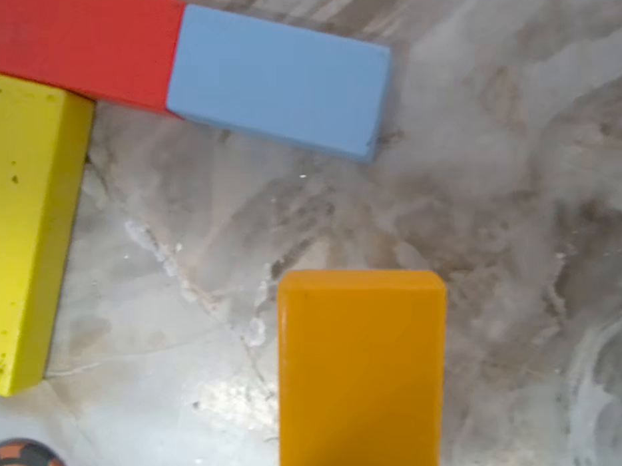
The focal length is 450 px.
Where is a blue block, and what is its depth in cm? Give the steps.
Pixel: (286, 83)
Edges: (174, 60), (382, 105)
Apparent size = √((382 - 174)² + (105 - 60)²) = 213 px
Real size ≈ 6.0 cm
Depth = focal length · real size / apparent size = 450 · 6.0 / 213 = 12.7 cm
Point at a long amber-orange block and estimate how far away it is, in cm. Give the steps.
Pixel: (361, 322)
Edges: (280, 461), (437, 461)
Apparent size = 437 - 280 = 157 px
Real size ≈ 2.8 cm
Depth = focal length · real size / apparent size = 450 · 2.8 / 157 = 8.0 cm
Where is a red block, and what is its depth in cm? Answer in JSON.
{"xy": [86, 36], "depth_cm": 12.9}
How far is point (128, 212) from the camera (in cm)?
14.5
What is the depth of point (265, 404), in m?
0.142
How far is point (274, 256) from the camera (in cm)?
14.1
